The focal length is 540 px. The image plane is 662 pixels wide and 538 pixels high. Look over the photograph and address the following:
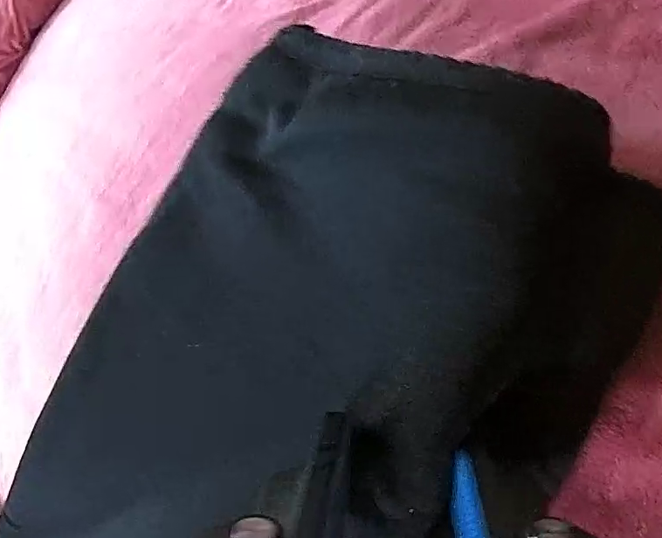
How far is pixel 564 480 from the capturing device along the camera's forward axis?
0.105 m

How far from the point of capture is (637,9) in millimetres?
139

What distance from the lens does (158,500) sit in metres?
0.181

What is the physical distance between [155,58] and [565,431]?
14.18 inches

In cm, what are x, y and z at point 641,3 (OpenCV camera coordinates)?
(9.8, -8.9, 13.9)

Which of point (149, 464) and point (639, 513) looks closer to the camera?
point (639, 513)

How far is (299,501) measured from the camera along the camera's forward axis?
86mm

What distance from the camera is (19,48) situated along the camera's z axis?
91.8 cm

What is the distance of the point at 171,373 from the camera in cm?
19.7

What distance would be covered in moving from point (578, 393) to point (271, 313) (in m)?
0.099

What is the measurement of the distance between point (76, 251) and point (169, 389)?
0.160 metres

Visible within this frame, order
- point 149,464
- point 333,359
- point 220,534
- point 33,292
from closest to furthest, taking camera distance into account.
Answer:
point 220,534 < point 333,359 < point 149,464 < point 33,292

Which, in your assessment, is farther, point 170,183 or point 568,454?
point 170,183

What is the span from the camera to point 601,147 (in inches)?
4.60

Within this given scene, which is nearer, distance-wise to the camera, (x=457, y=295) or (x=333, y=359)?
(x=457, y=295)

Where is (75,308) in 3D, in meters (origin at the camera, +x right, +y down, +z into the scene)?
(-0.146, 0.021, 0.282)

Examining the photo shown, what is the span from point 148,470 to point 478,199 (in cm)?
15.7

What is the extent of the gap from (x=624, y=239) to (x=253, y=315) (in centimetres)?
11.6

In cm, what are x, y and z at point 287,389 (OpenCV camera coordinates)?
(-1.3, 3.6, 15.9)

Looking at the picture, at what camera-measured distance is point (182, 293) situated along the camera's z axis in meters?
0.206

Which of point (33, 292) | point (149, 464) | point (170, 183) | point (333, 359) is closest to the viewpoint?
point (333, 359)

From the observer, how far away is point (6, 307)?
0.371 metres

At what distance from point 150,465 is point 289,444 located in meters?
0.073
